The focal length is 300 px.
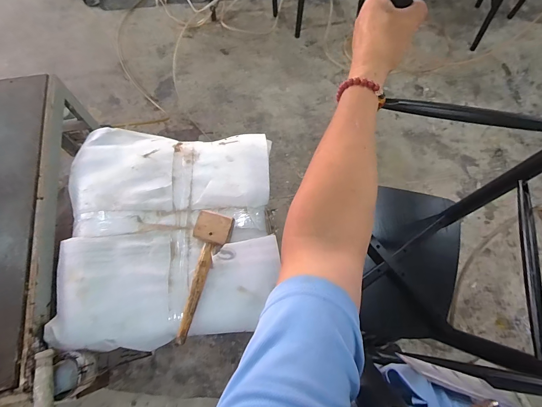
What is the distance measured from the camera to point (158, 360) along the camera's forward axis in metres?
1.154

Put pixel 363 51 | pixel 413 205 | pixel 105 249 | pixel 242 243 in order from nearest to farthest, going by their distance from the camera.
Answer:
pixel 363 51 → pixel 242 243 → pixel 105 249 → pixel 413 205

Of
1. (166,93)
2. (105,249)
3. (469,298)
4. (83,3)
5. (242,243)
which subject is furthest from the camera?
(83,3)

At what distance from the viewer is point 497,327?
1.266 m

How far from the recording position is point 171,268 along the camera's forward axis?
670 millimetres

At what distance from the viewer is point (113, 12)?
6.700 ft

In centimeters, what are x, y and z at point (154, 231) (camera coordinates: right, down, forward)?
(-27.0, 6.4, 70.3)

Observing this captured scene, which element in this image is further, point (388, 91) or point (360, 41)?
point (388, 91)

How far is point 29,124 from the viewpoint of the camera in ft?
2.579

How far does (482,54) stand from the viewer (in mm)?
1867

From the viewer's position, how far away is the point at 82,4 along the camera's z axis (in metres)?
2.092

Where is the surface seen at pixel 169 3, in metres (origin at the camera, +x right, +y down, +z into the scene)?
(-0.661, -1.297, 1.978)

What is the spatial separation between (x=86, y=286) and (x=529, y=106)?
224.9 cm

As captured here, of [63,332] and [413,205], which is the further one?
[413,205]

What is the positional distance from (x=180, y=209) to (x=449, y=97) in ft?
5.444

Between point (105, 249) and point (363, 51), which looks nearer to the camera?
point (363, 51)

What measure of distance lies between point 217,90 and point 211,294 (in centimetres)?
134.0

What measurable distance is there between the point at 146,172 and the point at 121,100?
125.3 centimetres

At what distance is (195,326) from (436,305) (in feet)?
1.857

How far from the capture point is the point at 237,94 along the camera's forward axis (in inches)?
67.58

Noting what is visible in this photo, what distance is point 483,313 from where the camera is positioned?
1.299m

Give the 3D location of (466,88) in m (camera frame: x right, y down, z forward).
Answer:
(1.195, -0.704, 1.856)

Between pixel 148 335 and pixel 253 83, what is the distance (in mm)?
1456
